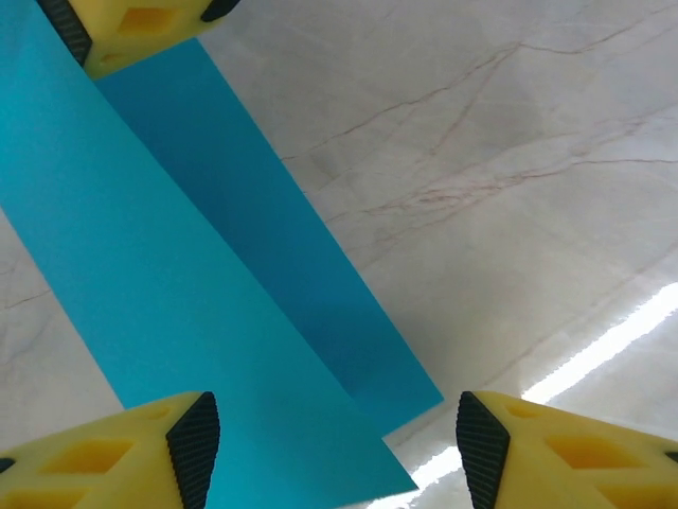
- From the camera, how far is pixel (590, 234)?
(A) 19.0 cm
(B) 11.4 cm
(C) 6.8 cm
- B
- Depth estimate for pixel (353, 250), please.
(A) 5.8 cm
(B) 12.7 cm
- B
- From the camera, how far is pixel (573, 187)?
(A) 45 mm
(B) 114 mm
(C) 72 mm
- B
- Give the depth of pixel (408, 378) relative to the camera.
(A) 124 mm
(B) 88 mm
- A
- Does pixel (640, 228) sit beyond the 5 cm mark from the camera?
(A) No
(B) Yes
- B
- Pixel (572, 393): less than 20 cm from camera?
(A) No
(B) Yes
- B
